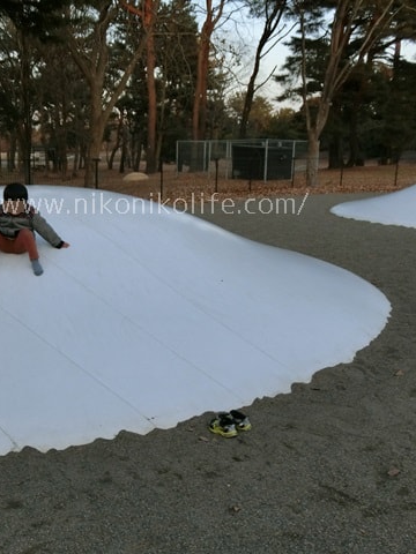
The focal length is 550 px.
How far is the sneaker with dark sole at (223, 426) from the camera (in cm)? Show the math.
Endpoints: (208, 425), (235, 425)
Physical size ≈ 15.2 cm
Size in the image = 235 - 208 = 27 px
Depth = focal length * physical size / size in the image = 550 * 15.2 / 27 = 309.6 cm
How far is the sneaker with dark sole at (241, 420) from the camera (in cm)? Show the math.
Endpoints: (237, 409), (245, 431)
Physical size ≈ 13.4 cm
Size in the image = sqrt((245 - 237)^2 + (431 - 409)^2) = 23 px
Depth = focal length * physical size / size in the image = 550 * 13.4 / 23 = 320.4 cm
